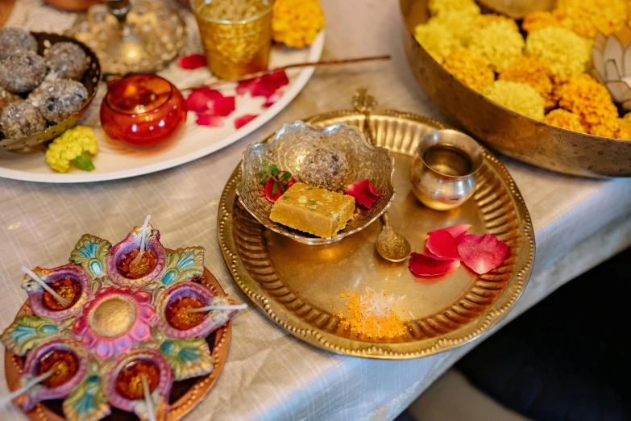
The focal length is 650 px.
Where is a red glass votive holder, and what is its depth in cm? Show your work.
Location: (143, 111)
Edge pixels: (101, 115), (184, 108)
Apparent size = sqrt((184 - 101)^2 + (115 - 108)^2) = 83 px
True size ≈ 6.8 cm
Depth = focal length * true size / apparent size = 650 * 6.8 / 83 = 53.3 cm
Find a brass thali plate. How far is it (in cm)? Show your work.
Location: (360, 265)
Edge pixels: (230, 270), (532, 243)
Apparent size = sqrt((532 - 230)^2 + (270 - 243)^2) = 303 px
True size ≈ 22.4 cm
Depth = focal length * true size / apparent size = 650 * 22.4 / 303 = 48.1 cm
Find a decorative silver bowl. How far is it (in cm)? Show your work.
Location: (292, 160)
Edge pixels: (241, 173), (392, 172)
Apparent size = sqrt((392 - 241)^2 + (173 - 172)^2) = 151 px
True size ≈ 12.1 cm
Depth = focal length * true size / apparent size = 650 * 12.1 / 151 = 52.1 cm
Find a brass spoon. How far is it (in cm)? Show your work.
Location: (387, 235)
Edge pixels: (361, 89), (395, 261)
Apparent size = sqrt((395 - 361)^2 + (261 - 89)^2) = 175 px
True size ≈ 13.2 cm
Depth = focal length * true size / apparent size = 650 * 13.2 / 175 = 49.0 cm
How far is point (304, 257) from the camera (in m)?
0.485
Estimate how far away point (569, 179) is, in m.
0.546
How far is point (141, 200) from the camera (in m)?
0.527
